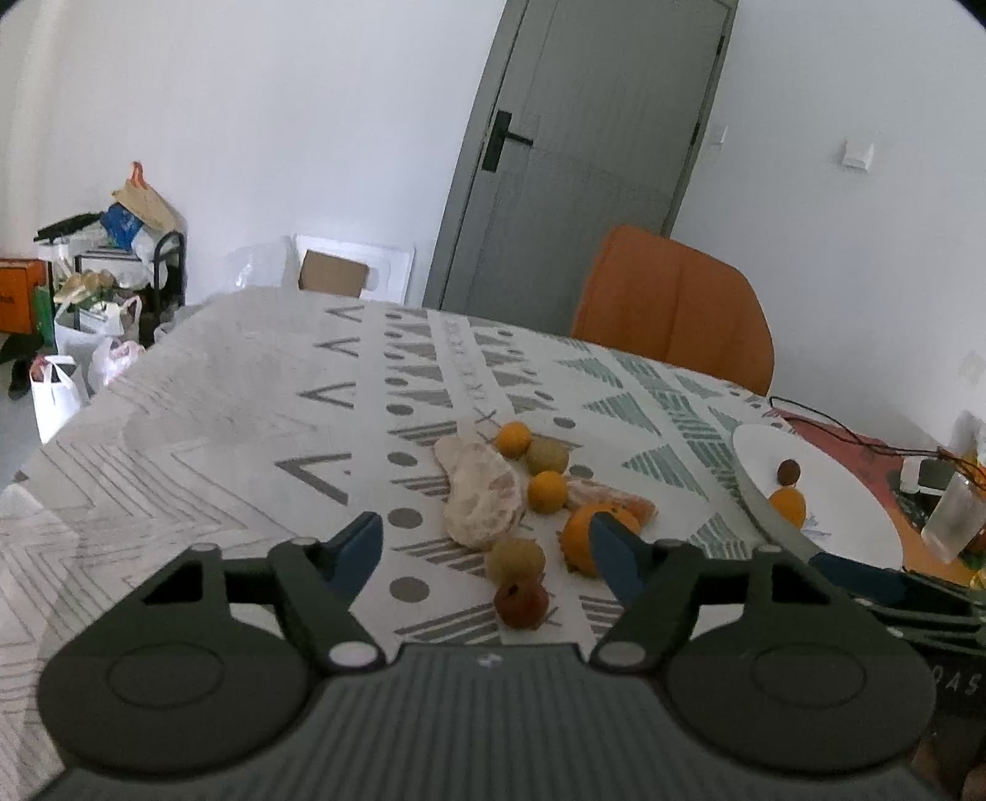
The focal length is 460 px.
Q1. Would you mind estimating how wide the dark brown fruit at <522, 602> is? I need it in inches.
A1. 1.0 in.

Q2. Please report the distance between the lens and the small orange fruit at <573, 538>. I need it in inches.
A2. 9.1 in.

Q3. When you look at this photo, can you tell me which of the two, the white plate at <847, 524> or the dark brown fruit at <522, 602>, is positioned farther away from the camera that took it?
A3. The white plate.

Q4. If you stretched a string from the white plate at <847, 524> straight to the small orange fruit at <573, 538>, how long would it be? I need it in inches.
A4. 12.5 in.

